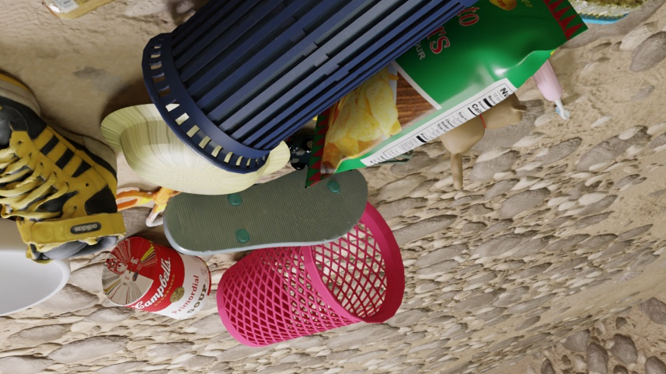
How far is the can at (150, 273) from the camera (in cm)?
92.9
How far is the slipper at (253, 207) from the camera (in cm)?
84.2
